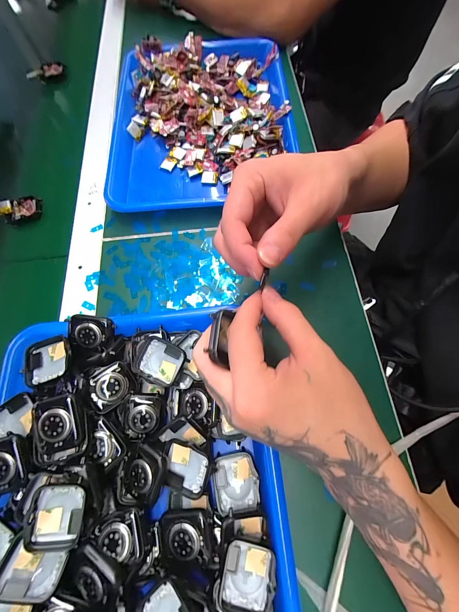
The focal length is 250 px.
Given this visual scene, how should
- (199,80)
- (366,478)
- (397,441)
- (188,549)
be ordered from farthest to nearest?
(199,80), (397,441), (188,549), (366,478)

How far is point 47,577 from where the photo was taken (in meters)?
0.181

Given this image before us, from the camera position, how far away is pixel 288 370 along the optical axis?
0.147 m

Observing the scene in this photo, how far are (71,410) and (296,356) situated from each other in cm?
18.3

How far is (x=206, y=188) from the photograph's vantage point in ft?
1.125

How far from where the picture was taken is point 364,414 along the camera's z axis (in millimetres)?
145

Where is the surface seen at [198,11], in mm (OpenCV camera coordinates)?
(-55, -527, 451)

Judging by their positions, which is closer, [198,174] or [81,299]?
[81,299]

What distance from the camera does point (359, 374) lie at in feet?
0.871

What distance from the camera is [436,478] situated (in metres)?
0.381

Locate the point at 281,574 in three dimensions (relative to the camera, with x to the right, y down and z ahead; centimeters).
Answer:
(3.8, 19.3, 18.2)

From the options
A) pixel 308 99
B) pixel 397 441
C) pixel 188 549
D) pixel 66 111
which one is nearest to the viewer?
pixel 188 549

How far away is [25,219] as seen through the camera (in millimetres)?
338

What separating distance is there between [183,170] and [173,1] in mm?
401

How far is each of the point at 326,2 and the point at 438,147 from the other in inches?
15.92

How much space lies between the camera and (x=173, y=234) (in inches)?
12.71

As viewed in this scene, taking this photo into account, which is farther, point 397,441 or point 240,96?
point 240,96

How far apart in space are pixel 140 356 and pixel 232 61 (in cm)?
48.7

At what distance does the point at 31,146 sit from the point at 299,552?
56.45 inches

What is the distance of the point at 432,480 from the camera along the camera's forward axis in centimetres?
38.3

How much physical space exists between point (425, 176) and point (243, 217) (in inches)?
8.91

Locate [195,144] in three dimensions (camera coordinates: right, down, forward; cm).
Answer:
(-4.8, -23.0, 36.0)

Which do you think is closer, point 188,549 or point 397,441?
point 188,549
